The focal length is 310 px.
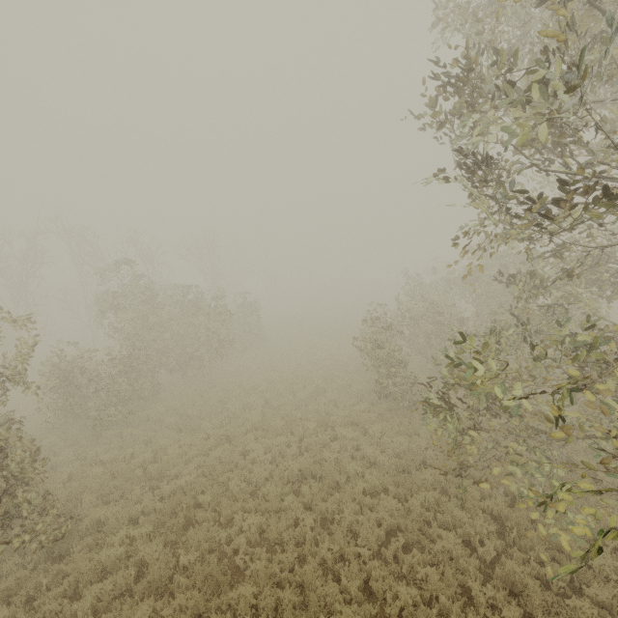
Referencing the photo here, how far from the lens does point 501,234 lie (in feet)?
14.2

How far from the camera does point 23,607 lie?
7270 mm

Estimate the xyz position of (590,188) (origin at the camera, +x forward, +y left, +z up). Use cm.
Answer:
(320, -292, 125)

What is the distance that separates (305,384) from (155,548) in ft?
36.1

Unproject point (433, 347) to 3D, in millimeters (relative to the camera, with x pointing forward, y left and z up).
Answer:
(17047, -6845, -2104)

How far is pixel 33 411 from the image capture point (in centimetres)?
1691

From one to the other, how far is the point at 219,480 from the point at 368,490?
4.91m

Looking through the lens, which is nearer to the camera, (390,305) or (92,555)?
(92,555)

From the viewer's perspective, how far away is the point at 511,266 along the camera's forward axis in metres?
16.0

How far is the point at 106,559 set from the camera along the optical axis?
7715mm

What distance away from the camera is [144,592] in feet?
24.3

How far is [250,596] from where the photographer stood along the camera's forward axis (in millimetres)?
6742

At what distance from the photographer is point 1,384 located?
820cm

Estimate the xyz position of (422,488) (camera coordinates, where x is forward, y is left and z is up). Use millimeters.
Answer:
(9258, -3399, -5367)

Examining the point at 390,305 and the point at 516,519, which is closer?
the point at 516,519

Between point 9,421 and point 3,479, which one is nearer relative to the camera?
point 3,479

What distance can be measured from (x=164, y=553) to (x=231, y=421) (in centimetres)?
646

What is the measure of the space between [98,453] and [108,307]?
8.05 metres

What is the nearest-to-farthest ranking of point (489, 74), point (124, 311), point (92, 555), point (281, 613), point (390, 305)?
point (489, 74) < point (281, 613) < point (92, 555) < point (124, 311) < point (390, 305)

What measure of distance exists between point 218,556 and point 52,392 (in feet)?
38.8

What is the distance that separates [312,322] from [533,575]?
2723 centimetres

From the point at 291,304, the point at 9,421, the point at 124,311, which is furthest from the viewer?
the point at 291,304
